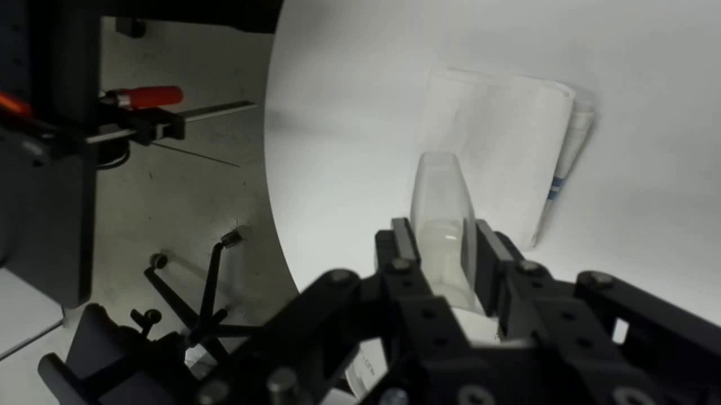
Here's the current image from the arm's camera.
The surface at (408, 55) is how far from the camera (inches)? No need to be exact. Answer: ~17 in.
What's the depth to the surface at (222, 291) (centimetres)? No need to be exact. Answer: ~177 cm.
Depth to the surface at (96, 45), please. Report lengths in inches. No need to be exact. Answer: ~12 in.
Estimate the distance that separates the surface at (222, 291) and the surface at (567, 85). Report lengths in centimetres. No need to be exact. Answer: ~166 cm.
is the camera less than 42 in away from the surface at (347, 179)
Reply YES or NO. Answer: YES.
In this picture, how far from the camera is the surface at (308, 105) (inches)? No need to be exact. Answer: ~20 in.
